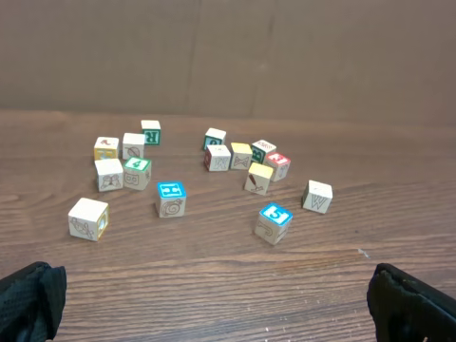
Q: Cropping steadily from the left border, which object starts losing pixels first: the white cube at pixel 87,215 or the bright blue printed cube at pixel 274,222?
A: the white cube
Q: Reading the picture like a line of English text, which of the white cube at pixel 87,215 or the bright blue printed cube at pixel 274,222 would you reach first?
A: the white cube
